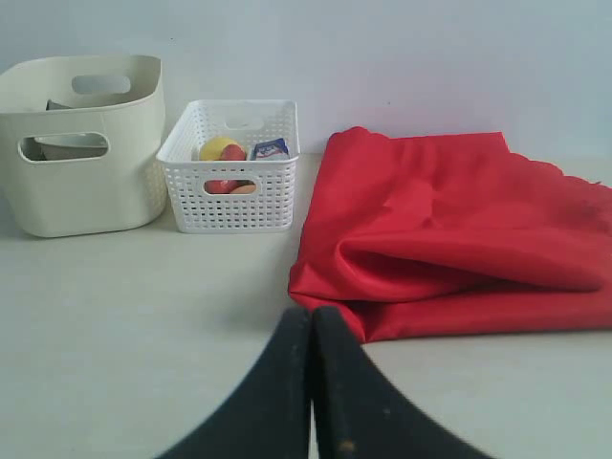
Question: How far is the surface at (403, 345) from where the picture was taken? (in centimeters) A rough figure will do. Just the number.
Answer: 38

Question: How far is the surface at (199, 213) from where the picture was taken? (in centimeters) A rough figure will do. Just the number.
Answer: 51

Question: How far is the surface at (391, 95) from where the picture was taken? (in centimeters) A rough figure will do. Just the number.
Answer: 66

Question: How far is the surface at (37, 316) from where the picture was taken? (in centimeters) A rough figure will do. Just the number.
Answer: 40

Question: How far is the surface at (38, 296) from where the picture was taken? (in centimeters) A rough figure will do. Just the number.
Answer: 42

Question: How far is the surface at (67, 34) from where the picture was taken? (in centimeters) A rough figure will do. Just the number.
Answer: 66

